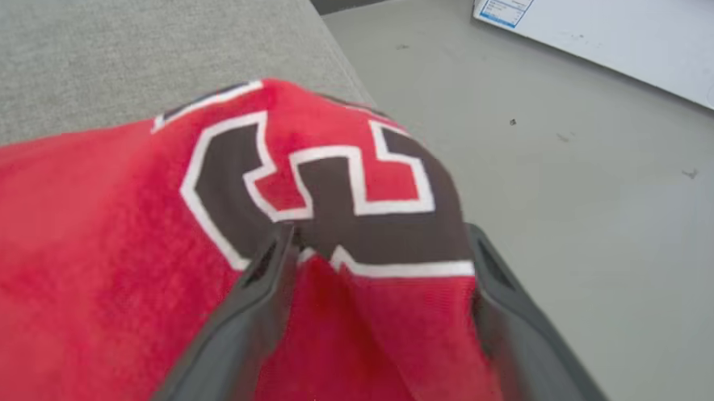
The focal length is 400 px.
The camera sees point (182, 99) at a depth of fifteen centimetres.
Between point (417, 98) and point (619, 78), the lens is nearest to point (417, 98).
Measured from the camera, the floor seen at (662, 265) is sixty centimetres away.
